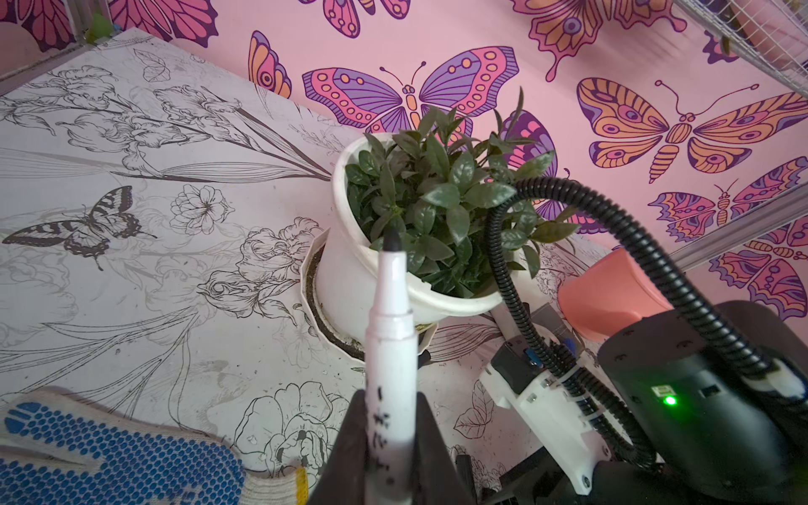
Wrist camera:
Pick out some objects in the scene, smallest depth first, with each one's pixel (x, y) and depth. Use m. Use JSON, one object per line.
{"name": "green leafy plant", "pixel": [458, 224], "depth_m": 0.162}
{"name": "white flower pot", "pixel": [345, 279], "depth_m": 0.228}
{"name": "pink pot", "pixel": [614, 293], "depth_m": 0.401}

